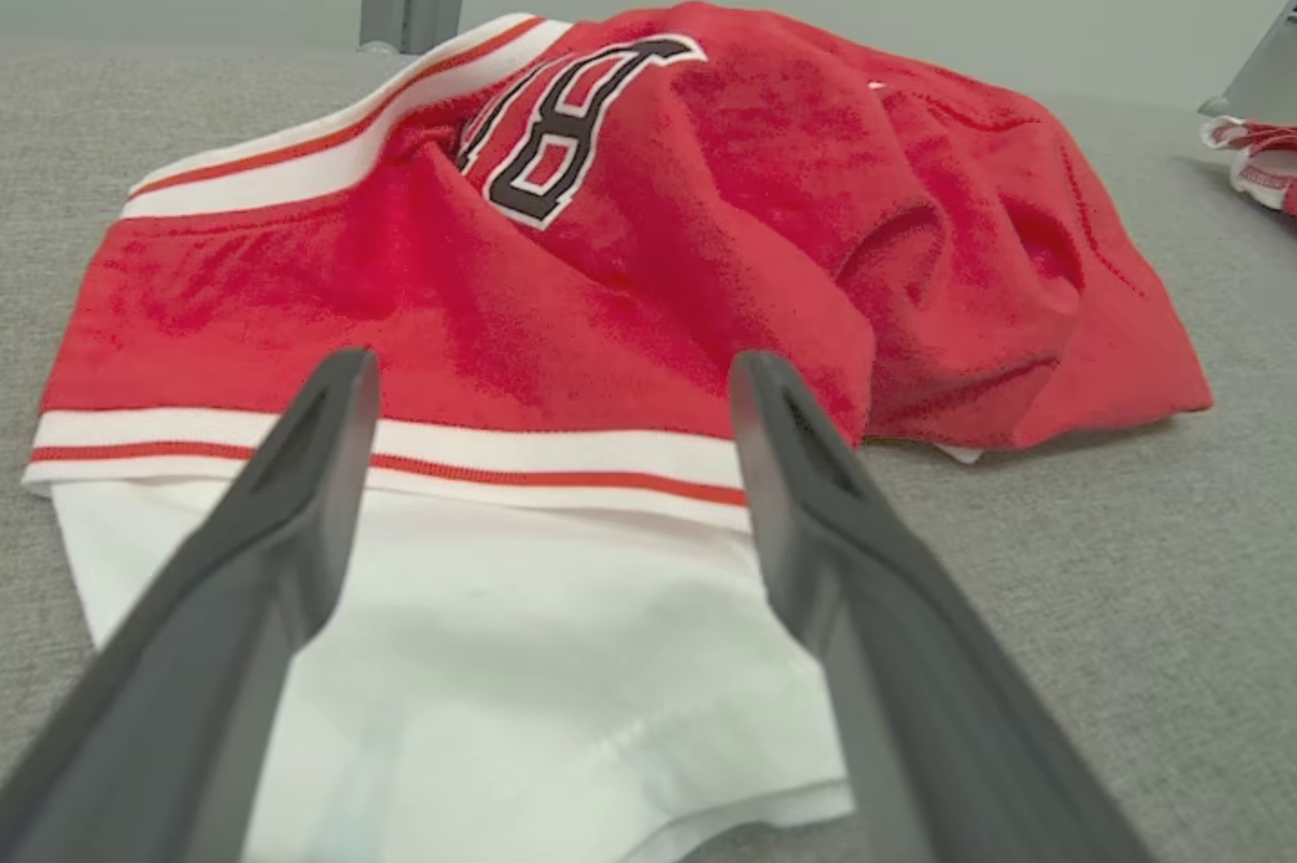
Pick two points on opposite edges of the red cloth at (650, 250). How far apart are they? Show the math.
Actual span ~ 29.8 cm
Opposite edges: (109, 233), (1148, 267)
Apparent span = sqrt((1148 - 109)**2 + (267 - 233)**2) = 1040 px
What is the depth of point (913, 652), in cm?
6.8
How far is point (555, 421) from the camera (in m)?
0.187
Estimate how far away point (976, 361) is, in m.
0.212
